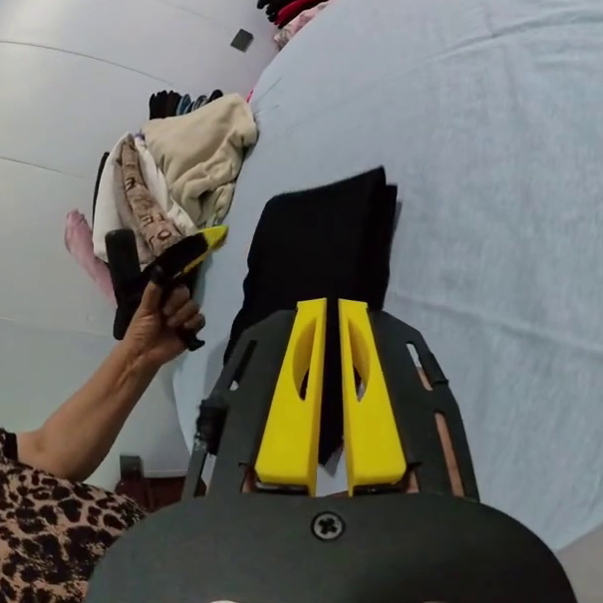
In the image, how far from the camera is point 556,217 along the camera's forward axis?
0.464 feet

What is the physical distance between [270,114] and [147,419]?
120.6 cm

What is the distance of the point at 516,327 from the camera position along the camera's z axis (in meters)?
0.158

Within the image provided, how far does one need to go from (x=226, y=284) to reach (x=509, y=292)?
0.529 metres

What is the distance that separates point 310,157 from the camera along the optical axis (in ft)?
1.373

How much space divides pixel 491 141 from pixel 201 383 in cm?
67.8

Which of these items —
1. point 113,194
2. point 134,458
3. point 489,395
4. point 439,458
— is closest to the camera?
point 439,458

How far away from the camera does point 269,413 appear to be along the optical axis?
73 millimetres

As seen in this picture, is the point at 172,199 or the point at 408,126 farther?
the point at 172,199

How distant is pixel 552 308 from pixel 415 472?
0.544 ft

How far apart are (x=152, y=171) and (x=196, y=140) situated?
14.6cm

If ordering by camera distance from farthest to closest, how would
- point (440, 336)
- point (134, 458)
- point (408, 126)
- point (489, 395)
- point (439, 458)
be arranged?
point (134, 458) → point (408, 126) → point (440, 336) → point (489, 395) → point (439, 458)

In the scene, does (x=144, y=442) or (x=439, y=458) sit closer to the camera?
(x=439, y=458)

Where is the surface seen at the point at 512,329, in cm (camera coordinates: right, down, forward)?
(14.7, 1.8, 16.0)

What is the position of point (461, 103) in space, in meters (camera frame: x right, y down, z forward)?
(0.156, -0.205, 0.214)

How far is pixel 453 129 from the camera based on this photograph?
22.0 cm

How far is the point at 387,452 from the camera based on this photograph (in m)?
0.061

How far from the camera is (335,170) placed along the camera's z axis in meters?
0.358

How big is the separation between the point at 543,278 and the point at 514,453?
124 mm

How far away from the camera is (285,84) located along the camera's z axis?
2.024 feet

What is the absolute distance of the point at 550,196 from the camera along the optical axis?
146 mm

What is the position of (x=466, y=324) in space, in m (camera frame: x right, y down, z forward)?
(0.126, 0.016, 0.190)
